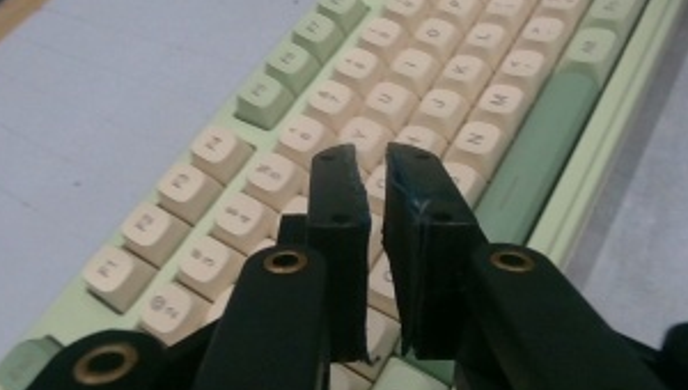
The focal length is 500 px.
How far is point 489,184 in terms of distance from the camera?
0.16 meters

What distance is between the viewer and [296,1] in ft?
0.96

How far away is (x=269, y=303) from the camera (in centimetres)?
6.8

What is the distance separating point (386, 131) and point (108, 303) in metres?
0.11

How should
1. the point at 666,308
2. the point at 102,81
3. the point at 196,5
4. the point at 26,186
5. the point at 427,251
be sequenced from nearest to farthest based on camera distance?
the point at 427,251
the point at 666,308
the point at 26,186
the point at 102,81
the point at 196,5

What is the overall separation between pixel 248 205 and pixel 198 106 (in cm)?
11.2

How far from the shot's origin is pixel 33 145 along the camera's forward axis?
274 mm

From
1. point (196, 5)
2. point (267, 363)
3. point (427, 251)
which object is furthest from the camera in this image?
point (196, 5)

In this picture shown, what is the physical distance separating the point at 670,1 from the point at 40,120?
1.040 feet

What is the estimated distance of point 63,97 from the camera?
0.29 meters

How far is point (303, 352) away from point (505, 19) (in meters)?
0.18

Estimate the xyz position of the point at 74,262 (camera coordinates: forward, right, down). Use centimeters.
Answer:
(21.9, -12.0, 3.0)

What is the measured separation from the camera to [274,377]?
5.5 centimetres

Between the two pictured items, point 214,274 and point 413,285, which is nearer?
point 413,285

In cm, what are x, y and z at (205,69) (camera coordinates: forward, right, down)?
(27.6, -7.6, -6.8)

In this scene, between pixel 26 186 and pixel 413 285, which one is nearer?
pixel 413 285

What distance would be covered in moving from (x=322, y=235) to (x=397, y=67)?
0.410 feet

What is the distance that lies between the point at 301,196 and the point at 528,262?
4.08 inches

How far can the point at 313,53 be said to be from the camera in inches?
8.15

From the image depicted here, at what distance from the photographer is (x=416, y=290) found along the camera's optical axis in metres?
0.09

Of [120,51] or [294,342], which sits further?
[120,51]

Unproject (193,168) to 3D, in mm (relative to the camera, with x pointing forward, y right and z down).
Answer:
(179, -54, -9)

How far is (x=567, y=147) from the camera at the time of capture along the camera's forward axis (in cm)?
16.5
